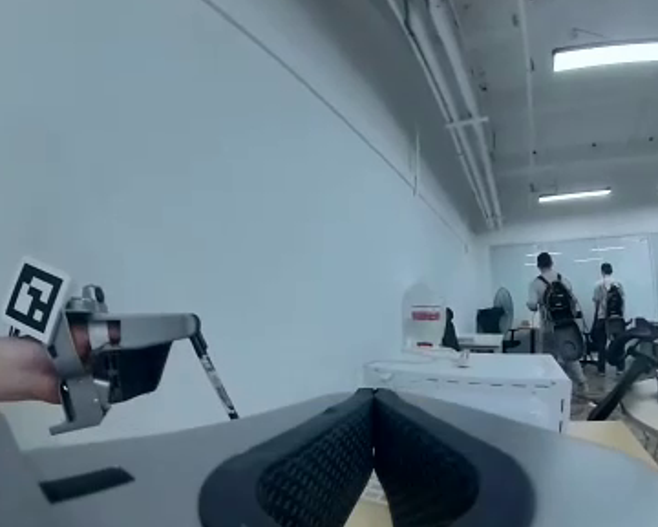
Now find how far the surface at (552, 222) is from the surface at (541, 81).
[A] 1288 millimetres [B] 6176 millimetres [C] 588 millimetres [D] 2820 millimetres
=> D
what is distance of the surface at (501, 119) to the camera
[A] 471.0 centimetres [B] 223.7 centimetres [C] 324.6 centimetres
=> C
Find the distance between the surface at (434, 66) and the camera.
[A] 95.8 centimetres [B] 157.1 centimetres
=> B
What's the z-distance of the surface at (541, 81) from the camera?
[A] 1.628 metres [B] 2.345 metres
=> B
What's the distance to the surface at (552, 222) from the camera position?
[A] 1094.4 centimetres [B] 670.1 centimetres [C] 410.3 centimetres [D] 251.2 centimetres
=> C
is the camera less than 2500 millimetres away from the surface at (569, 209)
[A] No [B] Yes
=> A
